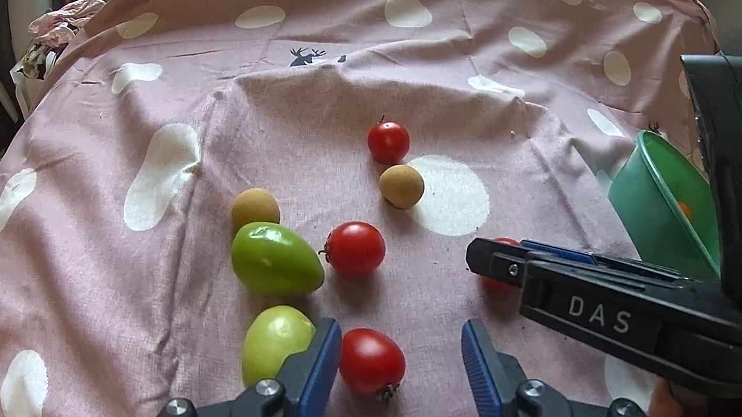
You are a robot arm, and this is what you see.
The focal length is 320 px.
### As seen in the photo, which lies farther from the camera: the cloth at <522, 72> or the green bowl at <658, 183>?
The cloth is farther.

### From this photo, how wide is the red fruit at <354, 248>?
2.8 cm or so.

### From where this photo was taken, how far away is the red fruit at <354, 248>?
The depth is 14.9 cm.

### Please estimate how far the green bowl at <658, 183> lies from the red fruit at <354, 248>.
approx 19.6 cm

